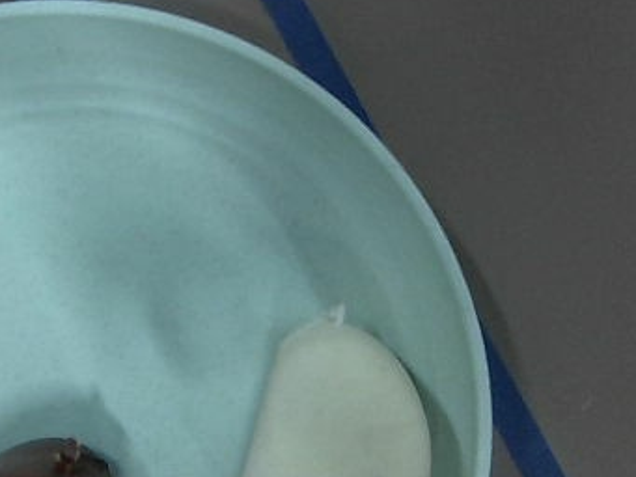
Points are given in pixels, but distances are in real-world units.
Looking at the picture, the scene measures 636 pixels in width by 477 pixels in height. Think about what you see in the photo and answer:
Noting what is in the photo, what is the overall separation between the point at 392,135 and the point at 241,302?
6.1 centimetres

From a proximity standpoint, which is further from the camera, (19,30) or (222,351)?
(222,351)

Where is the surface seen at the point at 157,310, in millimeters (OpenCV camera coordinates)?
(-43, 19, 230)

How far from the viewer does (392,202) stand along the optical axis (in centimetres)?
21.6

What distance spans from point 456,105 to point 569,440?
9.7 centimetres

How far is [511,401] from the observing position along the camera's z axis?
0.241m

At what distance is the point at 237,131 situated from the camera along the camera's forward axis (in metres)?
0.225

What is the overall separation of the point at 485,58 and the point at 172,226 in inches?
3.81

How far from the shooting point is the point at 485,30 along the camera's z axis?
239 mm

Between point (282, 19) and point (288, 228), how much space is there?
0.188ft

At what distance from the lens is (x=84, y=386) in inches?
9.00

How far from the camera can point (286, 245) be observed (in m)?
0.231

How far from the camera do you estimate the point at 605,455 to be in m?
0.244

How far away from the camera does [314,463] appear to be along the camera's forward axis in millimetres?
207

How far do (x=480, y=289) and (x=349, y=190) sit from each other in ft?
0.159

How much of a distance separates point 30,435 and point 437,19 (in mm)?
157

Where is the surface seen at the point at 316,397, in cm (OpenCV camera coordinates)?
(-0.1, 3.8, 20.9)

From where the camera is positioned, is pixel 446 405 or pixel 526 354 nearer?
pixel 446 405

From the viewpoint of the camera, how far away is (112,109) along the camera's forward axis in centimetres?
22.5

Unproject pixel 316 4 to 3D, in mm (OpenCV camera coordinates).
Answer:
(-1, -64, 235)
